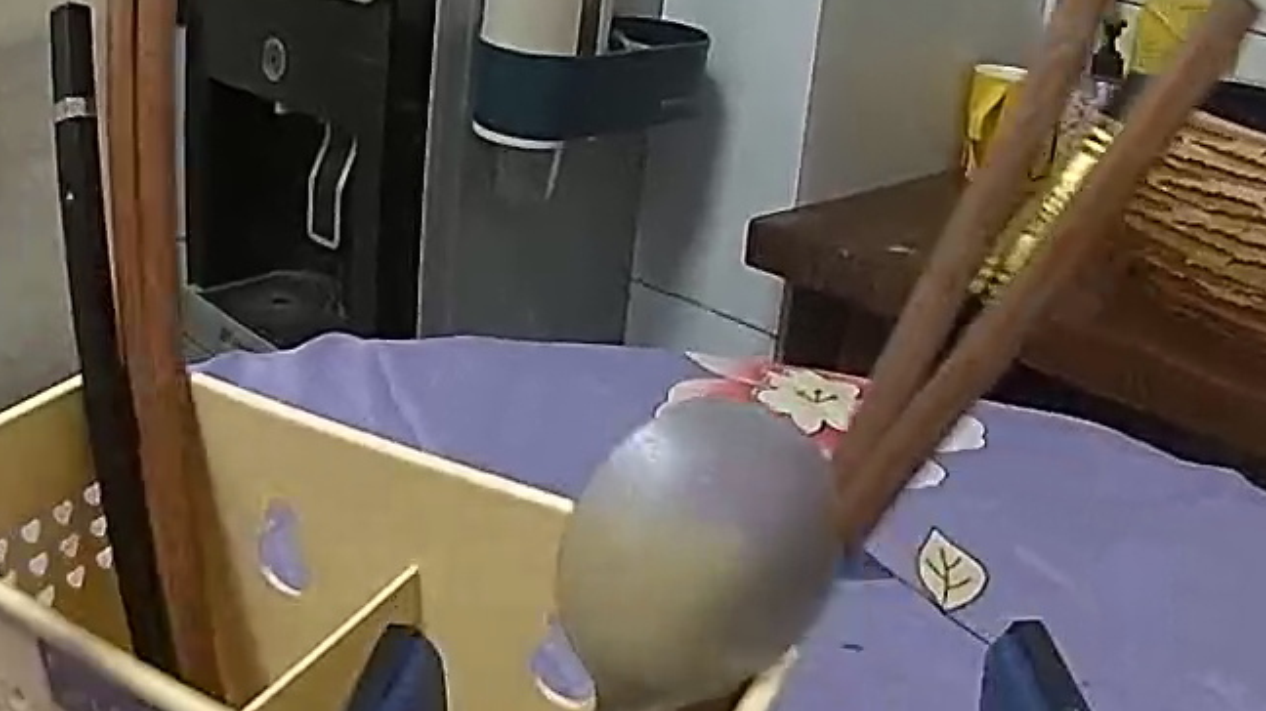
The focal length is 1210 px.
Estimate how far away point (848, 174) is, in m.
0.994
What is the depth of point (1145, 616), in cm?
43.5
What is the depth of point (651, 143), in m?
1.033
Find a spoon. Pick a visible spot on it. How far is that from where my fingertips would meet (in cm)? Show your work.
Where the fingertips would meet: at (715, 666), depth ≈ 12.9 cm
Spoon: at (702, 542), depth ≈ 14.1 cm
Forward = object depth - fingertip depth = 14.1 - 12.9 = 1.2 cm
Right of the fingertips ≈ -0.1 cm
Down from the fingertips ≈ -1.2 cm
Distance = √(forward² + right² + down²) = √(1.2² + (-0.1)² + (-1.2)²) = 1.7 cm
